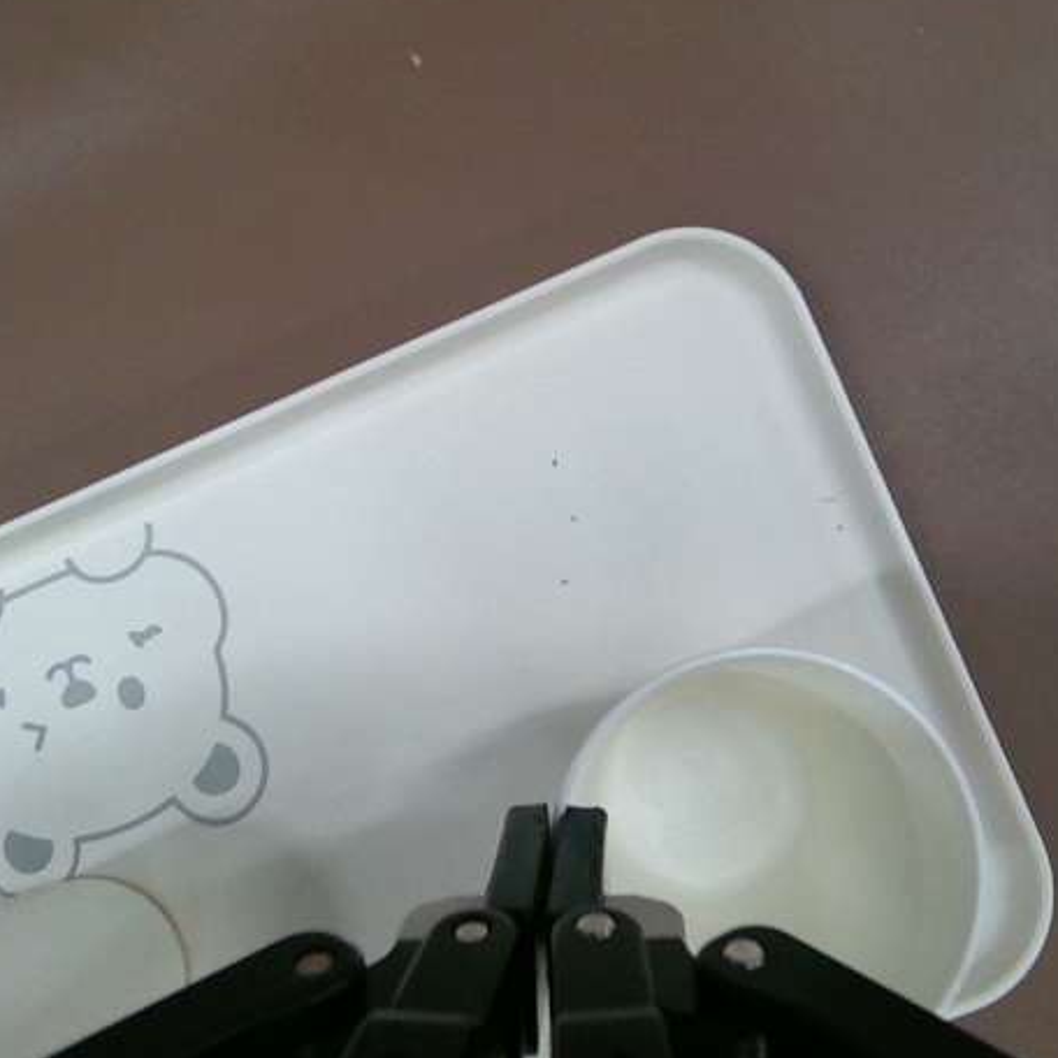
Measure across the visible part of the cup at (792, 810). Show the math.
Physical span ≈ 8.8 cm
Edges: (578, 754), (977, 860)
Span in the image = sqrt((977 - 578)^2 + (860 - 754)^2) = 413 px
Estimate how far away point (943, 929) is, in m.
0.18
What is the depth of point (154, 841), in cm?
26.1
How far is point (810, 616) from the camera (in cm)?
24.9
